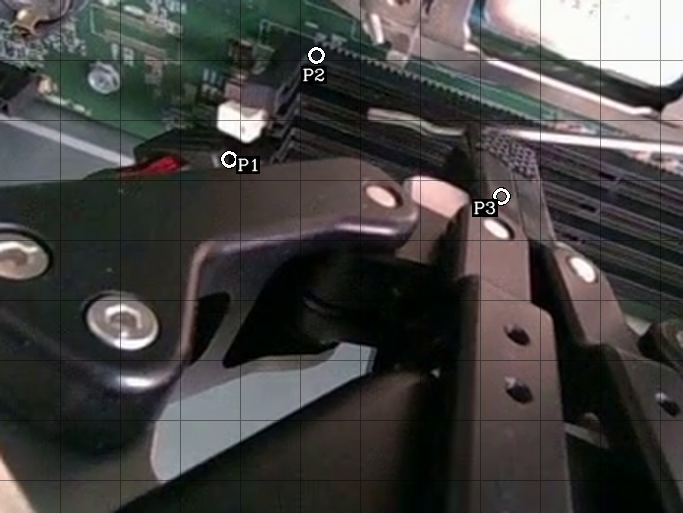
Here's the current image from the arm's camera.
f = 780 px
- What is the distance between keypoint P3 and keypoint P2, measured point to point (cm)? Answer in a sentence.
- It's about 5.5 cm.
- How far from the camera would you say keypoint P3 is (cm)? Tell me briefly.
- Depth: 13.1 cm.
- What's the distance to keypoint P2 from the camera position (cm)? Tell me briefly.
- Depth: 16.1 cm.
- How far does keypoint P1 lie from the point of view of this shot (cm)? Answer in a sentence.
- It's 17.3 cm away.
